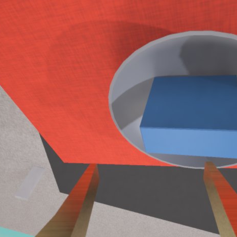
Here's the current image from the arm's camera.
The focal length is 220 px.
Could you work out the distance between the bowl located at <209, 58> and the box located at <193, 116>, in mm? about 68 millimetres
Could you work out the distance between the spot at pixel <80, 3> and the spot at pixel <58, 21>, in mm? about 34 millimetres
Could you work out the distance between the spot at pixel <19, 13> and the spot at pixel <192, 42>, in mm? about 180 millimetres
